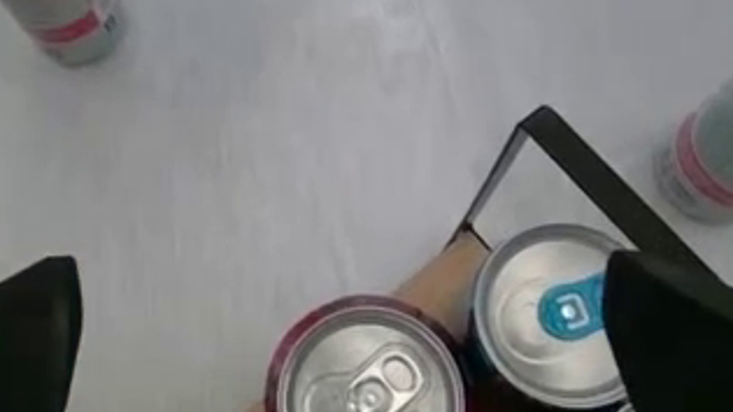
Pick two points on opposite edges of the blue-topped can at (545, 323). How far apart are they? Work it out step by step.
Physical span ≈ 4.9 cm
Endpoints: (544, 227), (547, 403)
Apparent span = √((547 − 544)² + (403 − 227)²) = 176 px
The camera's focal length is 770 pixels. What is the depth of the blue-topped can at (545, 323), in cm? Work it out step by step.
Depth = focal length × physical span ÷ apparent span = 770 × 4.9 ÷ 176 = 21.4 cm
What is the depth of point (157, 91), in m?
0.444
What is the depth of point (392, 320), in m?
0.227
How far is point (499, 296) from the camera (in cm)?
21.6
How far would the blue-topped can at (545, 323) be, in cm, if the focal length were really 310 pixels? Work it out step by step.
Depth = focal length × physical span ÷ apparent span = 310 × 4.9 ÷ 176 = 8.6 cm
